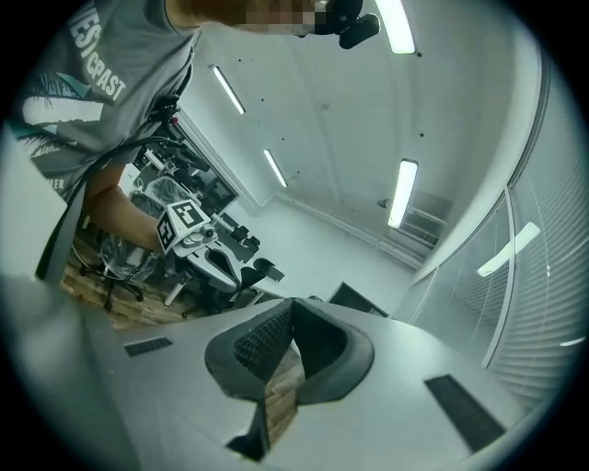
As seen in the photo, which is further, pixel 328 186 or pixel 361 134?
pixel 328 186

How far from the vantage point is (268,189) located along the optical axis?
5293 mm

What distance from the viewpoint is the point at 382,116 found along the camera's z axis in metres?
1.52

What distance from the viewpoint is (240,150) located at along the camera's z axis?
4.09m

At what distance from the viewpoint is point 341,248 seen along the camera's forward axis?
343.7 centimetres

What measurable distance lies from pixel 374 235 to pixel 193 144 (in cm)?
551.9

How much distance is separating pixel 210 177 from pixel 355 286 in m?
5.29

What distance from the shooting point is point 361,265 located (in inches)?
118.78

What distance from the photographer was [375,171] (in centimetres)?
235.1

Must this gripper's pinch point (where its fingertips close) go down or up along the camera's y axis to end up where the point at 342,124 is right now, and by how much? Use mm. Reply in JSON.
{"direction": "up", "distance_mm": 2009}

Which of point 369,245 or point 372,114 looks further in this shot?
point 369,245

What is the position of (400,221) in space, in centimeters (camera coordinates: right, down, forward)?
(162.4, -16.8, 182.1)

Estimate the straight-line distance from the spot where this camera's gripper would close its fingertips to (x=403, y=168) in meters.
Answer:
1.80

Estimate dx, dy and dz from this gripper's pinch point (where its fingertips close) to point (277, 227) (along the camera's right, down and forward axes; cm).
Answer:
(-57.7, -20.8, 459.2)

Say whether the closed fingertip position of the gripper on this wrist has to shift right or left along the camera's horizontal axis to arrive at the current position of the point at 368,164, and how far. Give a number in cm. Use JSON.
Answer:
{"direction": "right", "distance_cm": 143.2}

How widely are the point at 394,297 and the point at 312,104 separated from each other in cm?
414.6

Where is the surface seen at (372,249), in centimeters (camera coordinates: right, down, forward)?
(188.0, 42.6, 309.5)

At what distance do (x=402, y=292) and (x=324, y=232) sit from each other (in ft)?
8.06

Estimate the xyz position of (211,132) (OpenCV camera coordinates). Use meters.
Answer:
(-2.501, -3.011, 3.261)

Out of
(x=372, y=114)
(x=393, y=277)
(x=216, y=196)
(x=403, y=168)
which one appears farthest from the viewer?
(x=216, y=196)

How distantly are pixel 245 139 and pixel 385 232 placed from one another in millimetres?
4889

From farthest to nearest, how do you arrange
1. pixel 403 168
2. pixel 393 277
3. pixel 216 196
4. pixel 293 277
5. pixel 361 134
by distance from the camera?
pixel 216 196
pixel 293 277
pixel 393 277
pixel 361 134
pixel 403 168

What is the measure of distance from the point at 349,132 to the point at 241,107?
2.43m

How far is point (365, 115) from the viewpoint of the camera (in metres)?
1.69

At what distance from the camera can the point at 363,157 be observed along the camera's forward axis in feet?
7.59

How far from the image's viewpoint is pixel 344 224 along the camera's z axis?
3250 mm

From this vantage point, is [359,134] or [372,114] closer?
[372,114]
